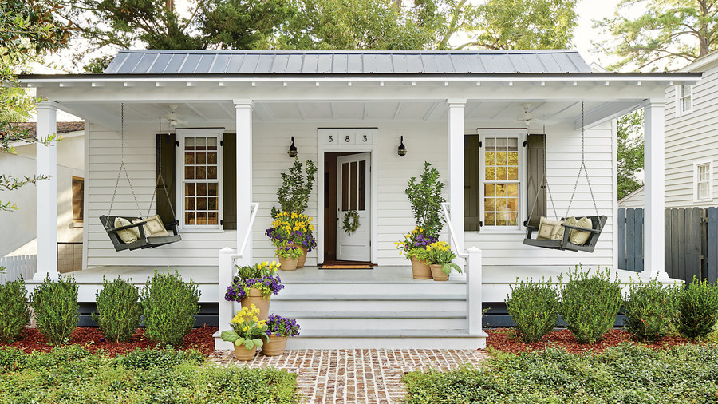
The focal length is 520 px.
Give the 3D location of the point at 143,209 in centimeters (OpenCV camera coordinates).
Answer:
(-353, 12, 845)

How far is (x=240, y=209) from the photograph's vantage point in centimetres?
622

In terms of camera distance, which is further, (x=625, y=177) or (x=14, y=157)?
(x=625, y=177)

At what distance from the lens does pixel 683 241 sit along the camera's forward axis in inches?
343

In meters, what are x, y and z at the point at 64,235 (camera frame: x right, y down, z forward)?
(-6.55, 0.75, 11.48)

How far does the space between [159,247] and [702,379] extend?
7374mm

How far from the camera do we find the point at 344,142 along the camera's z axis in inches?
332

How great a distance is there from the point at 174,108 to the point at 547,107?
529 cm

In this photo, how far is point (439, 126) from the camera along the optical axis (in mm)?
8461

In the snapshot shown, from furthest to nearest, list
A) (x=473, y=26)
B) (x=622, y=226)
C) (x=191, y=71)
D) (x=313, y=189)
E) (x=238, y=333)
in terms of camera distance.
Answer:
(x=473, y=26) → (x=622, y=226) → (x=313, y=189) → (x=191, y=71) → (x=238, y=333)

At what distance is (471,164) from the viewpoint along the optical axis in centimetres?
839

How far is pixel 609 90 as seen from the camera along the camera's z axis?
6.41 meters

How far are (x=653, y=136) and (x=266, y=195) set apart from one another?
5566mm

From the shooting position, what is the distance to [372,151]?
8.41 metres

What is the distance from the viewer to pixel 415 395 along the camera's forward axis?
3.73 meters

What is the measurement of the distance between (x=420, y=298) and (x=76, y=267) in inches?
358

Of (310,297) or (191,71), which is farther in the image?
(191,71)

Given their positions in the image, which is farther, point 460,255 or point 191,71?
point 191,71

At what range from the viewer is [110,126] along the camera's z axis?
8234 mm

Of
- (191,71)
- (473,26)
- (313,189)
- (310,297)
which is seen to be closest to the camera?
(310,297)

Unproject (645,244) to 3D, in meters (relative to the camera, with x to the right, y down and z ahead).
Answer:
(3.57, 0.53, 6.44)

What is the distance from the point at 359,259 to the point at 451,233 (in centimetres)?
273

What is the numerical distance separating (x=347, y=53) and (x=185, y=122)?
2808 mm
